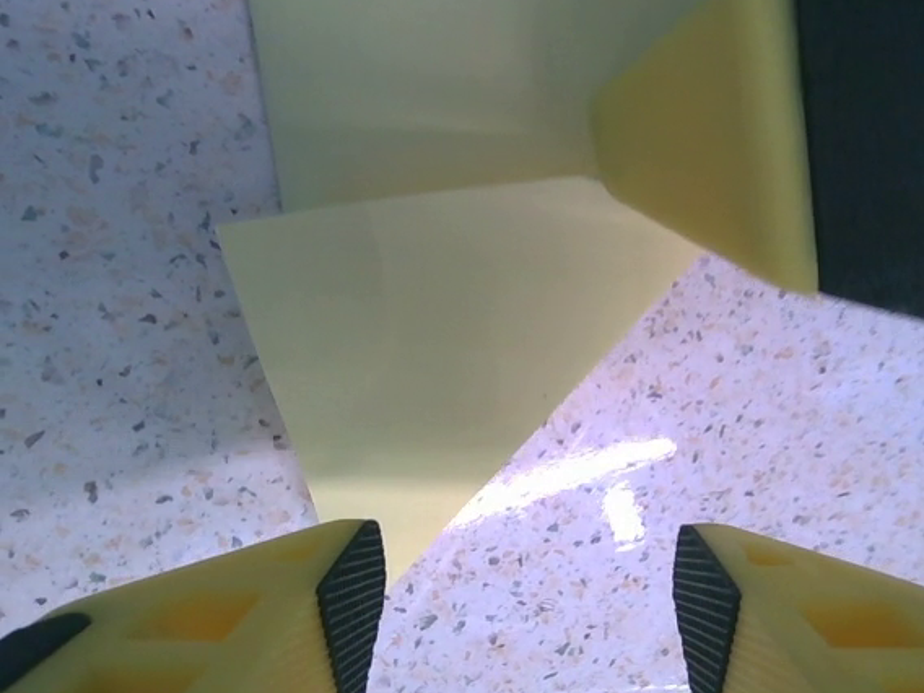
Quick one: lateral offset from the jaws to the paper at (425, 324)? Round it. left 0.02m
How far forward along the gripper's pointing direction does the paper at (425, 324) sit relative to the gripper's fingertips? Round it. about 0.06m
